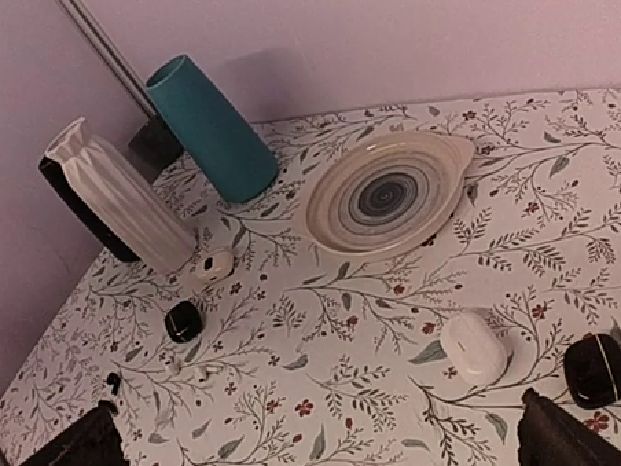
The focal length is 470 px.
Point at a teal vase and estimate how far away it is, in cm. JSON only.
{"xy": [206, 123], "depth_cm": 58.9}
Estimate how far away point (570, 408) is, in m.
0.27
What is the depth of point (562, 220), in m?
0.39
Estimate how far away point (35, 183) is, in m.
0.77
